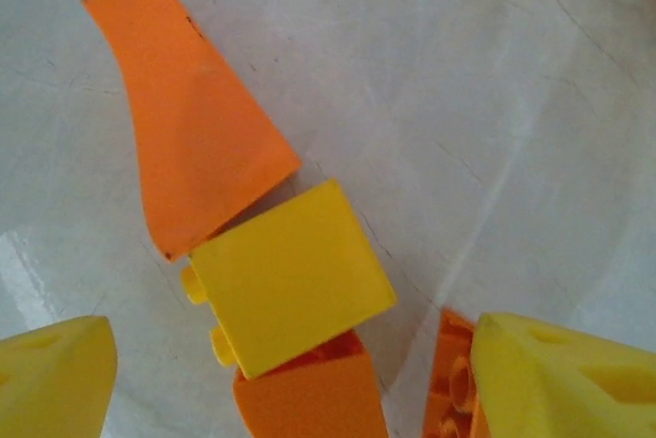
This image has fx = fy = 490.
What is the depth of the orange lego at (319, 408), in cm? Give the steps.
Actual size ≈ 3.0 cm
Opposite edges: (250, 431), (377, 389)
Size in pixels = √((377 − 250)² + (431 − 389)²) = 134 px
Distance from the camera = focal length × actual size / size in pixels = 490 × 3.0 / 134 = 11.0 cm
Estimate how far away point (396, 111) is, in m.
0.14
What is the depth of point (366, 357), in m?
0.11
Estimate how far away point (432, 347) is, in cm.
13.8
